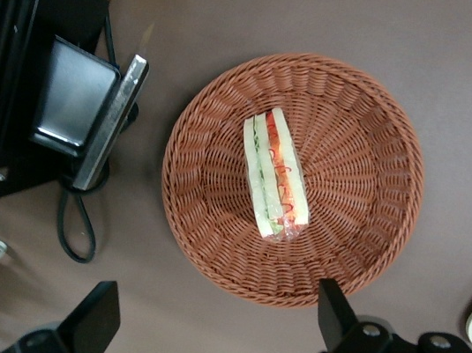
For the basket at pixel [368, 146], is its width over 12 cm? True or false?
true
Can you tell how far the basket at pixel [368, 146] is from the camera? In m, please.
0.414 m
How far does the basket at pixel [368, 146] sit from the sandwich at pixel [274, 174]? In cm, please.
13.9 cm
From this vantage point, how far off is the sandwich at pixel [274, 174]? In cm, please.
34.3 cm
